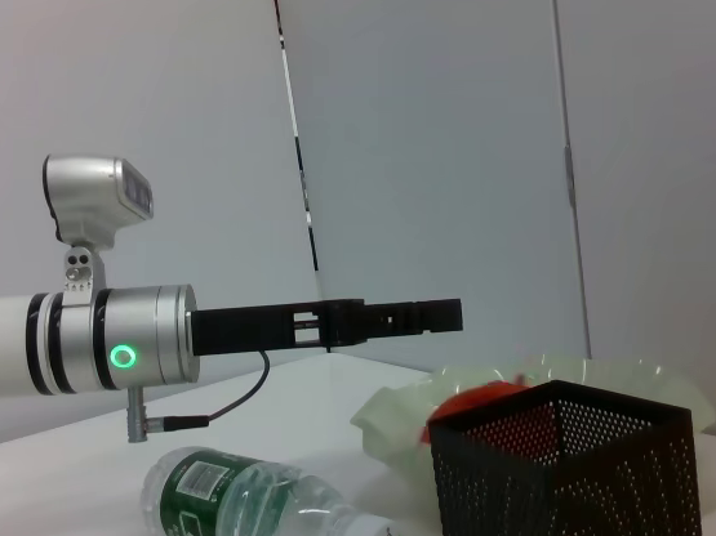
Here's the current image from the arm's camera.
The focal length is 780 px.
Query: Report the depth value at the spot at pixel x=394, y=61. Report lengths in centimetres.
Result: roughly 76.5 cm
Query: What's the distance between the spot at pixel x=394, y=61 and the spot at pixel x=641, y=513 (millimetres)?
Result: roughly 573 mm
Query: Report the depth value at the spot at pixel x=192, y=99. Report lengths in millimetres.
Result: roughly 873 mm
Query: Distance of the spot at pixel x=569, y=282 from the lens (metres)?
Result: roughly 0.637 m
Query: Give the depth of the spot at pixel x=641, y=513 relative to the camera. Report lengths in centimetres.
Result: roughly 27.4 cm
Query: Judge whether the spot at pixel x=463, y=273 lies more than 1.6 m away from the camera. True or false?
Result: false
